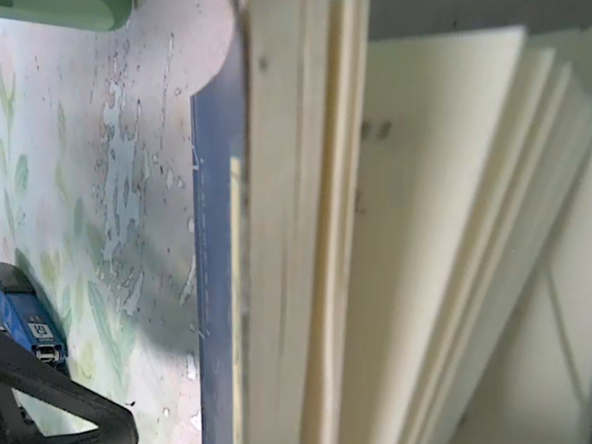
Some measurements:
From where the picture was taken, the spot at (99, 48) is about 12.3 in away.
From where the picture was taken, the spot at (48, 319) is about 16.7 in away.
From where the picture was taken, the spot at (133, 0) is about 10.7 in away.
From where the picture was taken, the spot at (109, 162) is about 12.3 in away.
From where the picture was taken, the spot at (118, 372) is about 12.8 in away.
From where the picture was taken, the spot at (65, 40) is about 13.9 in away.
